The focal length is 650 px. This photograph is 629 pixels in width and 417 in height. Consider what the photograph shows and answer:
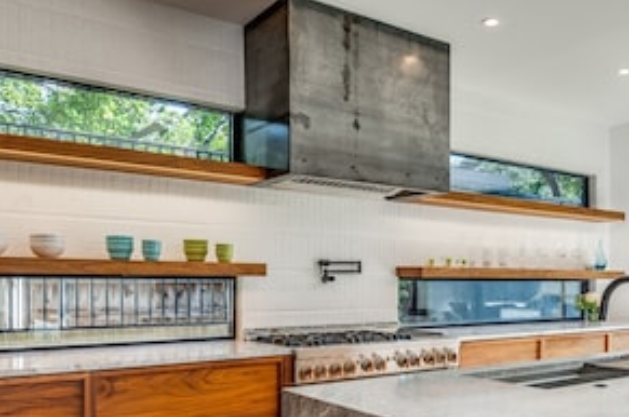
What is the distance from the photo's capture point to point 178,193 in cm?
391

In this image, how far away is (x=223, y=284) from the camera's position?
3980 mm

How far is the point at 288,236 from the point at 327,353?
102 cm

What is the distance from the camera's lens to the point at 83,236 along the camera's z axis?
3.61 meters

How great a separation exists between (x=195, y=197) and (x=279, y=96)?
772 mm

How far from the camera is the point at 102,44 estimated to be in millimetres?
3771

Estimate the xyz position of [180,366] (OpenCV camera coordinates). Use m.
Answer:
(-0.60, 0.73, 3.03)

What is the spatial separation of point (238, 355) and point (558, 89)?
3.35m

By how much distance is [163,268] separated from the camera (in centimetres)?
355

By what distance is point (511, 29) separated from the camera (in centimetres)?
393

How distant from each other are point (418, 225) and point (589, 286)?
2.10m

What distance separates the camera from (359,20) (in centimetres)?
388

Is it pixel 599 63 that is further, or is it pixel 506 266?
pixel 506 266

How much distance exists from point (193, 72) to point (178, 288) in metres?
1.23

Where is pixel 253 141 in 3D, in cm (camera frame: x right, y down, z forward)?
(-33, -37, 400)

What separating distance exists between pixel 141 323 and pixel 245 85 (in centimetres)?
151

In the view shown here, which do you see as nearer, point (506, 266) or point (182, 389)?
point (182, 389)

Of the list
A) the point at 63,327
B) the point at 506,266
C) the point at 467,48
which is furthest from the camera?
the point at 506,266

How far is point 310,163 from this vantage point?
3650 millimetres

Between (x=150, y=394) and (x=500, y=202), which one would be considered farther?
(x=500, y=202)

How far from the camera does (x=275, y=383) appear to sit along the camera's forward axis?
3.25m

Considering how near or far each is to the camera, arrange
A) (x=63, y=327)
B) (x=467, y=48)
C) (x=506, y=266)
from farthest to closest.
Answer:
1. (x=506, y=266)
2. (x=467, y=48)
3. (x=63, y=327)

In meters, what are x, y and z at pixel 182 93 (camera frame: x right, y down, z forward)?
(-0.71, -0.62, 3.97)
